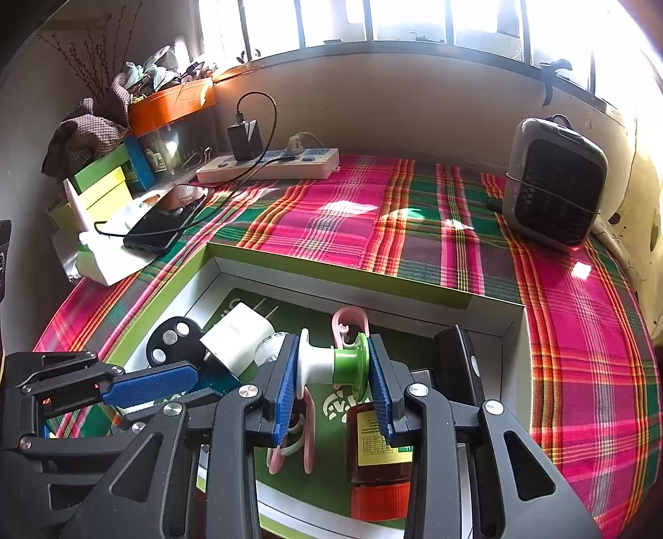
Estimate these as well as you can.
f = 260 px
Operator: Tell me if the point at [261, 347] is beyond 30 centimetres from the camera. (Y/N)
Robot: N.
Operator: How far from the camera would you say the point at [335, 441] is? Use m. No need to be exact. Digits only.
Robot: 0.11
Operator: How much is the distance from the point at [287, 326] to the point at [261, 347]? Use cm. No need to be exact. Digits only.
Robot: 4
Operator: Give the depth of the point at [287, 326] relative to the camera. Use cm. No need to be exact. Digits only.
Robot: 17
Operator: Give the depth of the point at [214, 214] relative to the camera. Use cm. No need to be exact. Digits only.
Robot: 31
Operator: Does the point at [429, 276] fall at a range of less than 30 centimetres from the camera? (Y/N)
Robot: Y.
